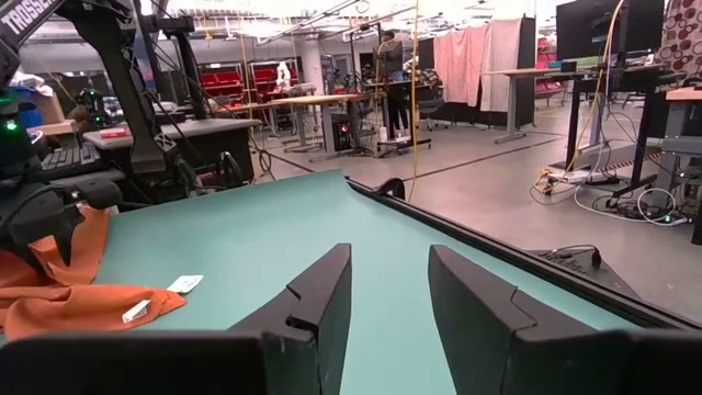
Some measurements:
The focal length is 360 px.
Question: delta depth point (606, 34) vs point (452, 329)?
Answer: 2.34m more distance.

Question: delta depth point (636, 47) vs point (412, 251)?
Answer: 1.74m more distance.

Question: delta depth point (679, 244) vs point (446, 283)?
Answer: 1.98m more distance.

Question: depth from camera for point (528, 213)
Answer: Maybe 2.67m.

